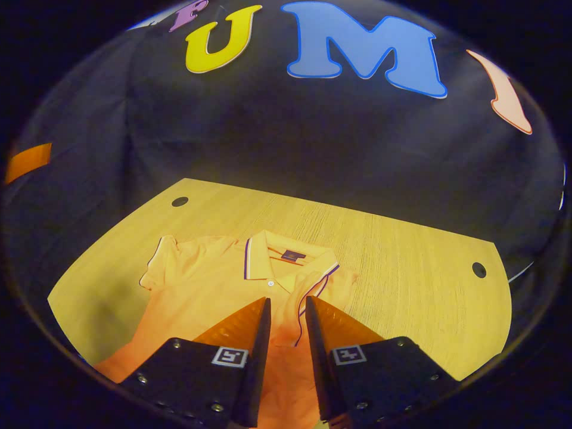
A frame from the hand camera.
Taking depth into account, the wooden table at (411,268) and the orange polo shirt at (202,291) are 15.4 inches apart.
Of pixel (132,209) and the orange polo shirt at (202,291), the one nearer the lens is the orange polo shirt at (202,291).
In camera coordinates, pixel (273,82) has a depth of 14.1 inches.
Going straight from pixel (282,159) to pixel (132,209) covers 27.4 inches.
The camera is separated from the wooden table at (411,268) by 12.2 inches.
From the viewpoint, pixel (182,179) is farther than pixel (282,159) by approximately 7.0 inches.
The camera's distance to pixel (223,137) comes out to 19.6 inches.
